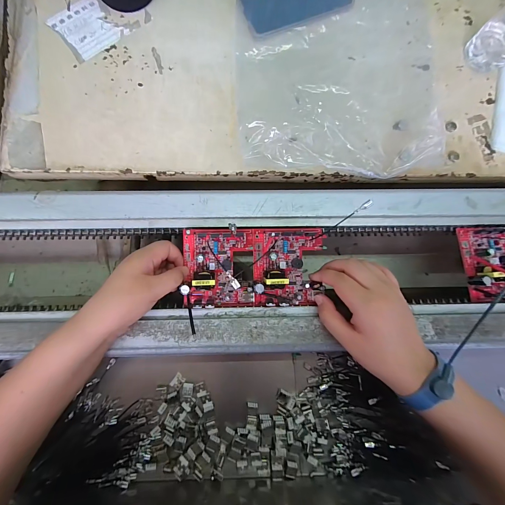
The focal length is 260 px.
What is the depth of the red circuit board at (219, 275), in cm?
30.9
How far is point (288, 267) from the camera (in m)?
0.30
